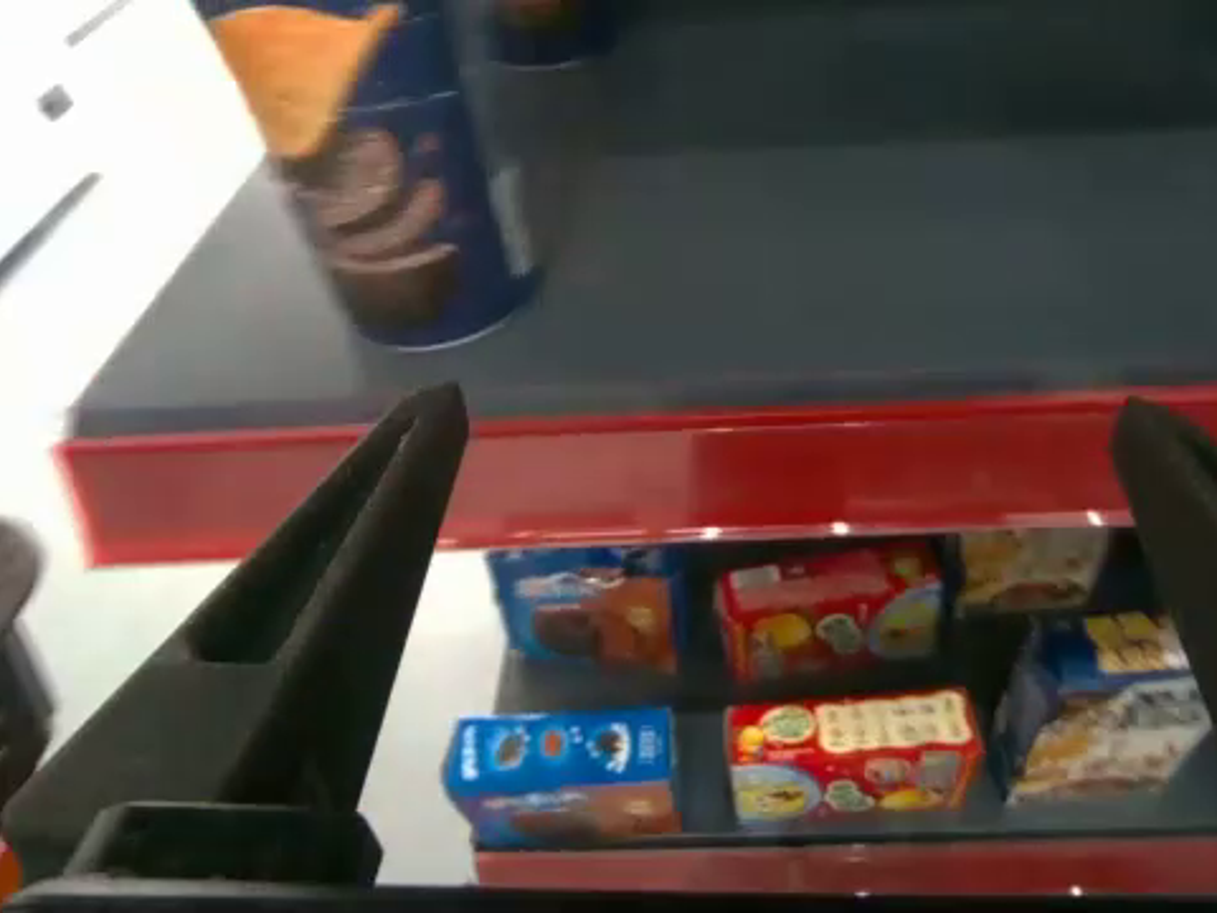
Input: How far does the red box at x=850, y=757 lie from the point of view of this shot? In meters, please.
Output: About 0.47 m from the camera.
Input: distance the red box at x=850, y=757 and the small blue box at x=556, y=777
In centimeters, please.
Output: Looks like 17 cm.
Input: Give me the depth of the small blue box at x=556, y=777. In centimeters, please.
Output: Looks like 47 cm.
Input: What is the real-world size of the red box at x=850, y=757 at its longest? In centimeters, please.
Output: Around 14 cm long.
